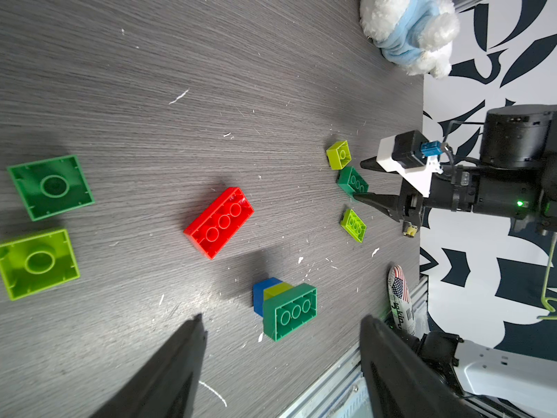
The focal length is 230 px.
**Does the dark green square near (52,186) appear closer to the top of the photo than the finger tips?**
Yes.

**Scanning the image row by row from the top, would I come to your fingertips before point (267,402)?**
Yes.

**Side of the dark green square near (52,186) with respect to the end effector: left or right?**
Left.

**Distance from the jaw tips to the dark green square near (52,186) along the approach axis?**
7.3 centimeters.

